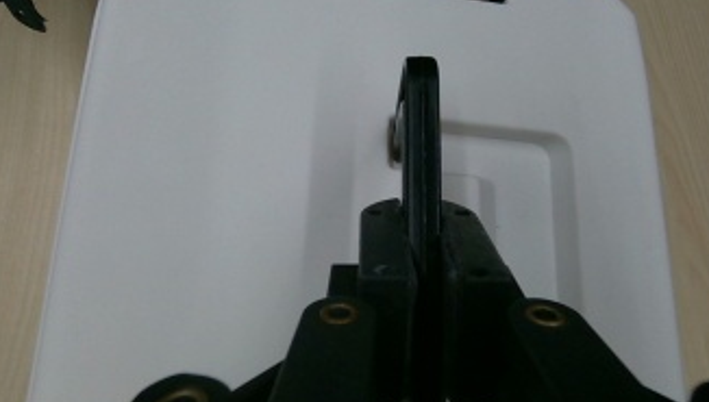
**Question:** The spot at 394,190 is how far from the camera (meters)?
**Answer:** 0.115 m.

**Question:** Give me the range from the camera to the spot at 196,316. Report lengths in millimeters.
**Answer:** 96 mm.

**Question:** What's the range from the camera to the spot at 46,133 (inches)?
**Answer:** 12.0 in.

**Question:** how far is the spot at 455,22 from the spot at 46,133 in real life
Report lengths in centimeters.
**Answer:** 28.2 cm.

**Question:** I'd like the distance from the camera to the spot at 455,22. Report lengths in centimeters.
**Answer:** 13.6 cm.

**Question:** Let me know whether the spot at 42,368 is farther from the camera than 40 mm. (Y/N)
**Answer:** Y.

